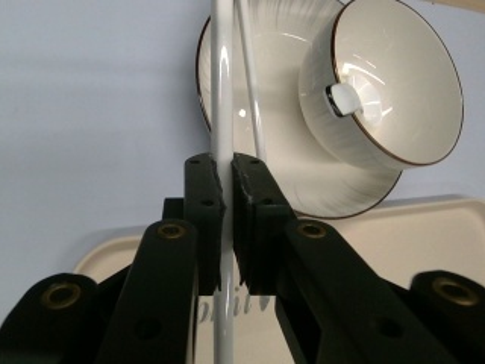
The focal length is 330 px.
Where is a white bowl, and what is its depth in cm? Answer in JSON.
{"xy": [381, 52], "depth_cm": 23.9}
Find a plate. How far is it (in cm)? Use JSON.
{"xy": [332, 190], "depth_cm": 24.4}
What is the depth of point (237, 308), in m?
0.210
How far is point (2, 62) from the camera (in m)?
0.194
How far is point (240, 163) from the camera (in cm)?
10.2
